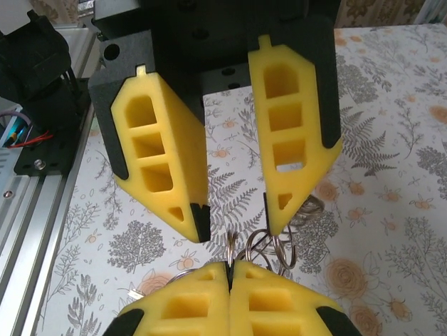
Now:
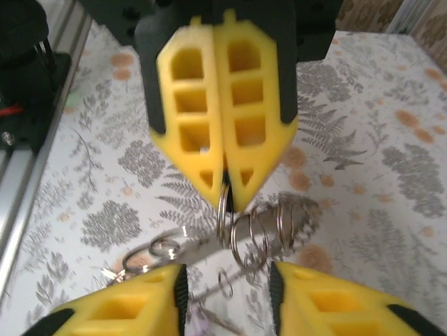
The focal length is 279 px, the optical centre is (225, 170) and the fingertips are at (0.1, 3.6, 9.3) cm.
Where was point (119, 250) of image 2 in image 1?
[145, 270]
